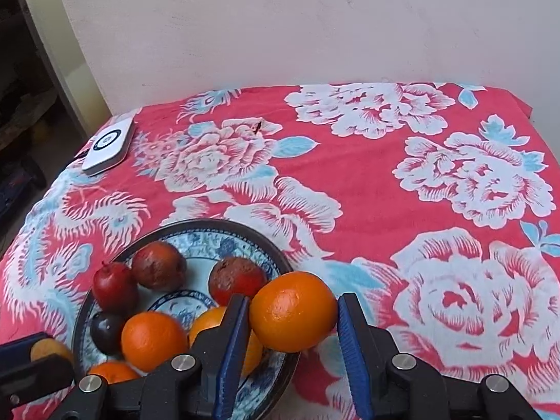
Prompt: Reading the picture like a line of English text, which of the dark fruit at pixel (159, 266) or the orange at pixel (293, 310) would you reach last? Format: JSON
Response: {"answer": "the orange"}

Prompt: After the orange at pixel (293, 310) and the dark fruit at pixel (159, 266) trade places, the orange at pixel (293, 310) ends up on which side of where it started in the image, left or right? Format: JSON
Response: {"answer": "left"}

